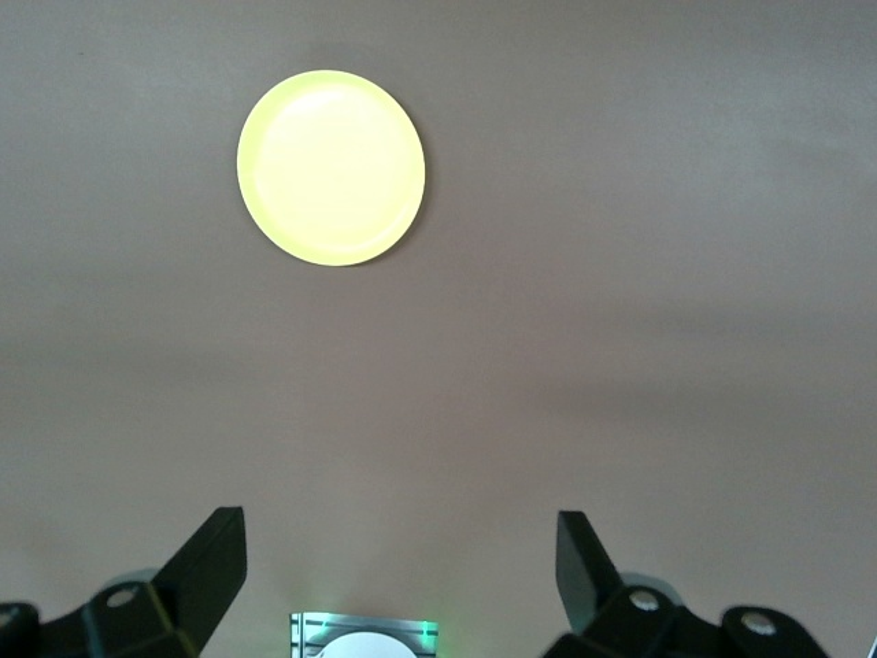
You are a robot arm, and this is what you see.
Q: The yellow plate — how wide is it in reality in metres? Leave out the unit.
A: 0.184
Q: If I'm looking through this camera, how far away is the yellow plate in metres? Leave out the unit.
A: 0.526
